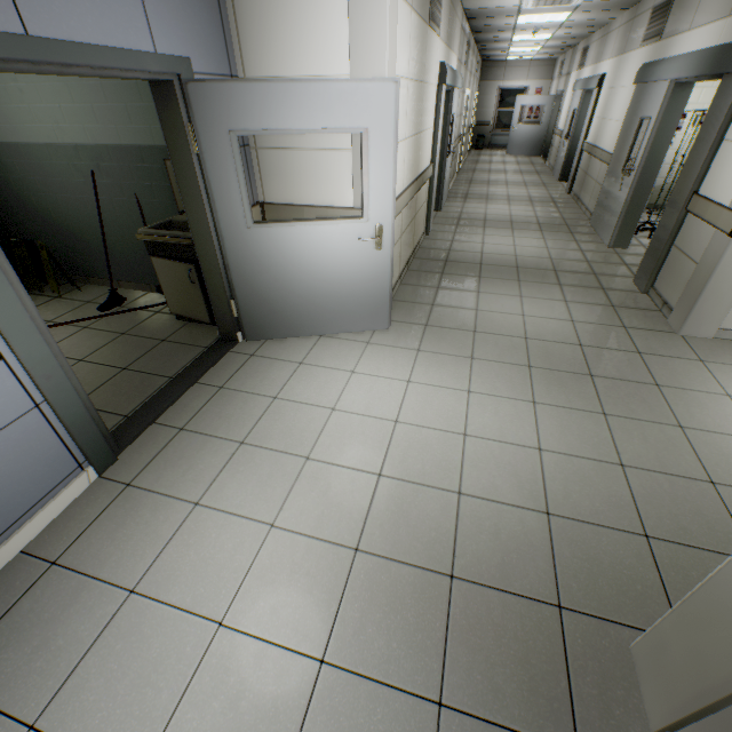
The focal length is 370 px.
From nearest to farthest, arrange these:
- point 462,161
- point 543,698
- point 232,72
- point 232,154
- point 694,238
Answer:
point 543,698
point 232,154
point 232,72
point 694,238
point 462,161

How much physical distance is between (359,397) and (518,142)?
16.7 metres

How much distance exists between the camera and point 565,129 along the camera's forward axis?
10617 mm

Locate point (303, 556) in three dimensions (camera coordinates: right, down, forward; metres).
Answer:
(-0.33, 1.00, 1.93)

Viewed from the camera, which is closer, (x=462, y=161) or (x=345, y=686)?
(x=345, y=686)

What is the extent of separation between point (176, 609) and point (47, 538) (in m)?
0.93

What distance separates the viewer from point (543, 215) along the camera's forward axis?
7.54m

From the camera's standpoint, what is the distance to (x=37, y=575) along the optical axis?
1859 millimetres

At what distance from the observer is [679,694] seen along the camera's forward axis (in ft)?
4.15

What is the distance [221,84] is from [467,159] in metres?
14.8

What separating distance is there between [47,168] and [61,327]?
1791 millimetres

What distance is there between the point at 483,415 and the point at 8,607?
289 centimetres

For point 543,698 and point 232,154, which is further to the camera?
point 232,154

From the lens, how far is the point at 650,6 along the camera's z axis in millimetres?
5898

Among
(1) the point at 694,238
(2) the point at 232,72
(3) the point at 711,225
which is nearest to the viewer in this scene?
(2) the point at 232,72

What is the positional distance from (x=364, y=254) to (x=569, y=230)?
5234 millimetres

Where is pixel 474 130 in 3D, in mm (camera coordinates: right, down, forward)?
(5186, -11278, 17562)

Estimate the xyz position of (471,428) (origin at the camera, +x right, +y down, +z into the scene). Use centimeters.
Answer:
(77, 45, 267)

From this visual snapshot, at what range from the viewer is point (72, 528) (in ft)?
6.77

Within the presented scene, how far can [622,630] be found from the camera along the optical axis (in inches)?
64.8

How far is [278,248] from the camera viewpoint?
314 centimetres

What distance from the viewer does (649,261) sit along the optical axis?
4418 mm
